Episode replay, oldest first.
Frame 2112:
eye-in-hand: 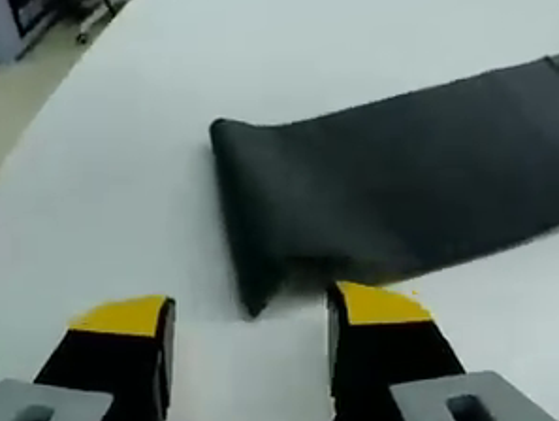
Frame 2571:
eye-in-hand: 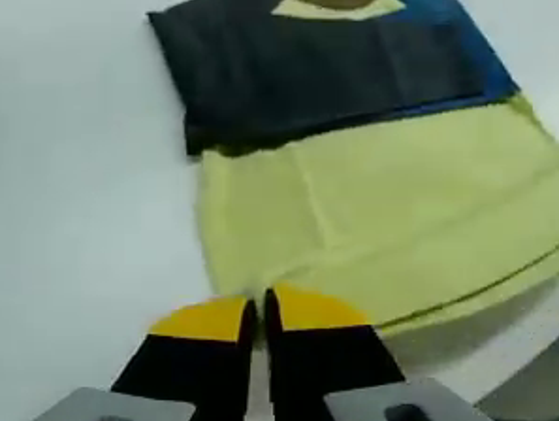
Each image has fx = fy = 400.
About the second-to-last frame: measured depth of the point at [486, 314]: 14.6 cm
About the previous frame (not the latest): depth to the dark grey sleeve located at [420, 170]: 19.3 cm
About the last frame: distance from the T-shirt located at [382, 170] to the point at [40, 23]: 32.1 cm
